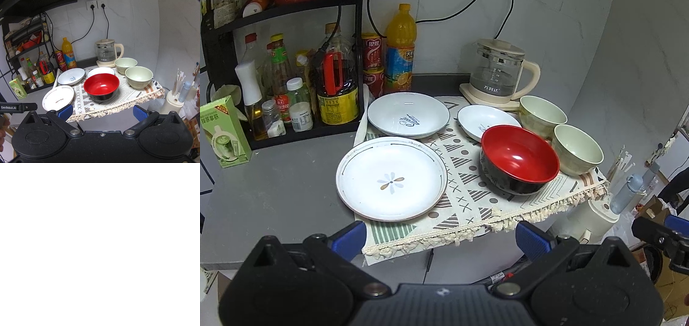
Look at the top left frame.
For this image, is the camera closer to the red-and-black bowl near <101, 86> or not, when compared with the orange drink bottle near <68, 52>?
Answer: yes
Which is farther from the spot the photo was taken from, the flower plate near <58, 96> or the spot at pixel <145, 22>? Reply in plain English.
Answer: Of the two, the flower plate near <58, 96> and the spot at pixel <145, 22>, the farther is the spot at pixel <145, 22>.
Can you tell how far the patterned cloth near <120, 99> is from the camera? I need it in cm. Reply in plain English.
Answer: Relative to the camera, the patterned cloth near <120, 99> sits at a depth of 44.1 cm.
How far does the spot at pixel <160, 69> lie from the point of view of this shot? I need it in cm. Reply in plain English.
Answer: The distance between the camera and the spot at pixel <160, 69> comes out to 106.0 cm.
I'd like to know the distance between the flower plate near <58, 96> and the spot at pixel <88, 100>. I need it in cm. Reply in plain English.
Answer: As the crow flies, the flower plate near <58, 96> to the spot at pixel <88, 100> is 19.0 cm.
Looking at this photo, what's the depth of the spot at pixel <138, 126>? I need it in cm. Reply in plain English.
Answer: The range from the camera to the spot at pixel <138, 126> is 6.2 cm.
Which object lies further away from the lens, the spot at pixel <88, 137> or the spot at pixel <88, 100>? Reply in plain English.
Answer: Out of the spot at pixel <88, 137> and the spot at pixel <88, 100>, the one further from the camera is the spot at pixel <88, 100>.
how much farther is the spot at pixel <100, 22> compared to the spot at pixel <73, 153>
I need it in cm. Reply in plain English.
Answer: The depth offset of the spot at pixel <100, 22> relative to the spot at pixel <73, 153> is 62.0 cm.
